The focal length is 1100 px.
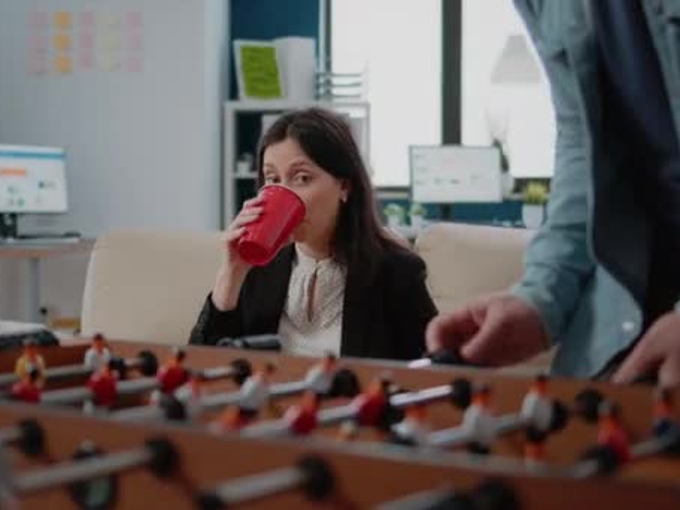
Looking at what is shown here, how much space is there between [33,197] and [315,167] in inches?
97.7

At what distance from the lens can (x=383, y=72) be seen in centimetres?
625

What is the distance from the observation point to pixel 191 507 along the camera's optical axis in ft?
2.62

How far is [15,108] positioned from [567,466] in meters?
4.60

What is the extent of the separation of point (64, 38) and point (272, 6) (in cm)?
150

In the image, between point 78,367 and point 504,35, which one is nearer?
point 78,367

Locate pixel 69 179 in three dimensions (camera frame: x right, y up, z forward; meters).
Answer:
(-1.27, 0.35, 5.13)

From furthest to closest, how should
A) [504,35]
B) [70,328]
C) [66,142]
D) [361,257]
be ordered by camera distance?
[504,35] > [66,142] > [70,328] > [361,257]

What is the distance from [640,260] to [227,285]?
4.12 ft

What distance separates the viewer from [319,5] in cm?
624

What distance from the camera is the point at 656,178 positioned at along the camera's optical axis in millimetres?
1338

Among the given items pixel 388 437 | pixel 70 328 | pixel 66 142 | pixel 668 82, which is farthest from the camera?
pixel 66 142

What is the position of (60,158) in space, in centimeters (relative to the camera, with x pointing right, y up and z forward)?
(-124, 42, 482)

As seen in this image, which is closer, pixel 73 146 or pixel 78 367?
pixel 78 367

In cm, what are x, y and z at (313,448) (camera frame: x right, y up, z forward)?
(-2, -13, 76)

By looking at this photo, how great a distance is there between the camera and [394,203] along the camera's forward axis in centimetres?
622

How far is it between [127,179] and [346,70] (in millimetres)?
1611

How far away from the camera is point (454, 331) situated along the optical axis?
53.1 inches

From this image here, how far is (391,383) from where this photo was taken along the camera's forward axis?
1205 millimetres

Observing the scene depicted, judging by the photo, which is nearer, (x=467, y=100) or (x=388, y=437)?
(x=388, y=437)

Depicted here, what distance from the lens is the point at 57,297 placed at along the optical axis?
5.10 meters

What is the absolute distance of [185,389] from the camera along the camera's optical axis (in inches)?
45.2

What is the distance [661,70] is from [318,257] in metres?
1.39
